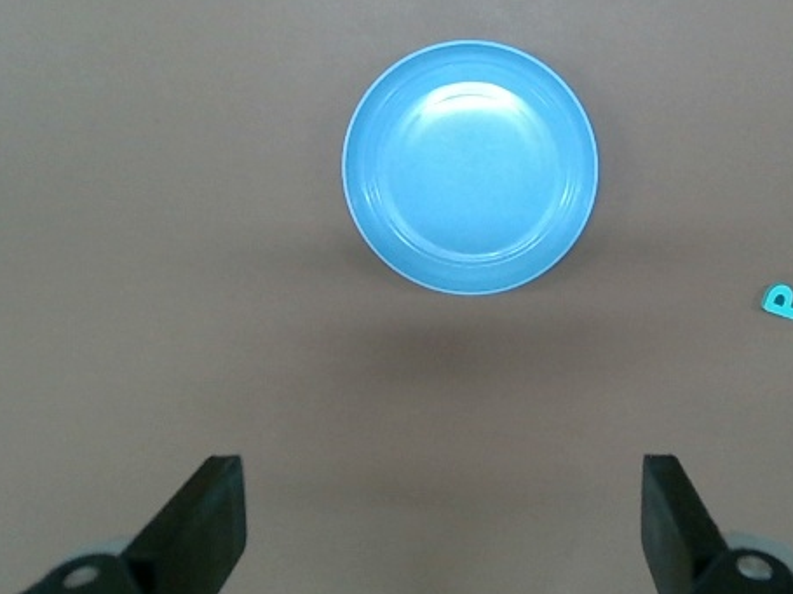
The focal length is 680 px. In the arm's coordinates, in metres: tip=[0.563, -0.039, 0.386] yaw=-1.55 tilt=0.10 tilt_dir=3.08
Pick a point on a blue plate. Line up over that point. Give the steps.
Blue plate: at (469, 169)
Spot straight below the gripper: (479, 202)
Error right in the image ≈ -0.007 m
Error up in the image ≈ 0.026 m
Image right, in the arm's axes = (cos(yaw), sin(yaw)) = (cos(-1.55), sin(-1.55)) = (0.021, -1.000)
Image up, in the arm's axes = (-sin(yaw), cos(yaw)) = (1.000, 0.021)
Move = error right × image right + error up × image up = -0.007 × (0.021, -1.000) + 0.026 × (1.000, 0.021) = (0.026, 0.008) m
New position = tip + move = (0.563, -0.039) + (0.026, 0.008) = (0.589, -0.031) m
Distance to move = √(0.026² + 0.008²) = 0.027 m
Lined up to begin with (within 0.02 m)? 0.027 ≥ 0.02, so no
